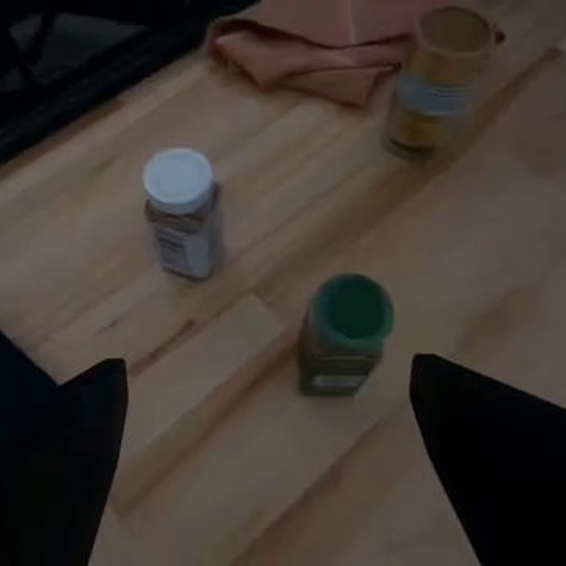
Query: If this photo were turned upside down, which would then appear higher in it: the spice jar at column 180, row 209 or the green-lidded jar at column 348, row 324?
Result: the green-lidded jar
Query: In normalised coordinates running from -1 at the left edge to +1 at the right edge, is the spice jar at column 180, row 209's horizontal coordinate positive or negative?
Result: negative
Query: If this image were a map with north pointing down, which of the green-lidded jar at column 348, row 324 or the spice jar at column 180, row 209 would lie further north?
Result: the green-lidded jar
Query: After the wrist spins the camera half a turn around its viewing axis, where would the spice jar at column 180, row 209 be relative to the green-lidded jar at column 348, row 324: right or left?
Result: right
